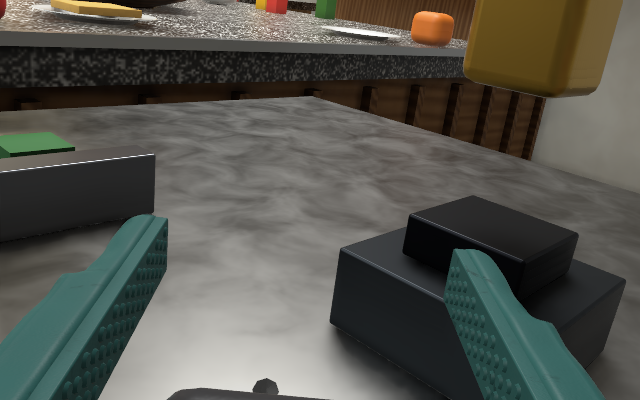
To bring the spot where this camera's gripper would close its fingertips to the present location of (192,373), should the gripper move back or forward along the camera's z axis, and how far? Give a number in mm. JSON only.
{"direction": "forward", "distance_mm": 119}

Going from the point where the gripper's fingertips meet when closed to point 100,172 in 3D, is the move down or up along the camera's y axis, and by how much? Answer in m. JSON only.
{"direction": "up", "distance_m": 0.037}

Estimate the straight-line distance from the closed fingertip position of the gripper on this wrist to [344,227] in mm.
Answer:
324

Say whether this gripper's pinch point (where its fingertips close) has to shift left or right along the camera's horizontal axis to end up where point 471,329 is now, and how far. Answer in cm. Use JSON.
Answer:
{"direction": "right", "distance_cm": 4.0}

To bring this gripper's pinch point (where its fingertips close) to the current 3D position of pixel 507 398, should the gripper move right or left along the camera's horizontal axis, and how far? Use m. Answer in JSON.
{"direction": "right", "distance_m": 0.041}

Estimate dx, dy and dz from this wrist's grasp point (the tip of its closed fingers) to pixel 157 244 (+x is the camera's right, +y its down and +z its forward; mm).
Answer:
(-39, -6, -17)

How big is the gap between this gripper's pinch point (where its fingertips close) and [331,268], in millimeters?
249

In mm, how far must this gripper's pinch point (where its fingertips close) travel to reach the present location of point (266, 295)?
206

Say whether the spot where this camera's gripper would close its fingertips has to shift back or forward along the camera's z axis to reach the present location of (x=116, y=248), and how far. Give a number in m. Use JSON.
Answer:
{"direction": "back", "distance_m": 0.027}

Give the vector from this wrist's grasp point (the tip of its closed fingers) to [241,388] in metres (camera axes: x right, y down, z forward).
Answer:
(-0.035, 0.074, 0.113)

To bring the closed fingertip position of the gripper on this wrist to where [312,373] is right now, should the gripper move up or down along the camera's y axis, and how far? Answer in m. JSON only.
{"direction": "down", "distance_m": 0.072}

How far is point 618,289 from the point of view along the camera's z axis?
32.7 centimetres

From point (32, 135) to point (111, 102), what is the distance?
1.618ft

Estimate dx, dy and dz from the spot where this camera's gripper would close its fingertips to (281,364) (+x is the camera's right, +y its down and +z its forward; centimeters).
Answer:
(-1.7, 6.9, 13.4)

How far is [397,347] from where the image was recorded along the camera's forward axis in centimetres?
31.0

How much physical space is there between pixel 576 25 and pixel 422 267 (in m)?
0.14

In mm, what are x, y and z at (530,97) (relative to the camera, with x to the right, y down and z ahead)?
(800, -390, 2205)

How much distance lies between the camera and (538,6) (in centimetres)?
26.1

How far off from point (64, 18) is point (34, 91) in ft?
1.28

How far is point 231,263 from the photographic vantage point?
15.85 inches
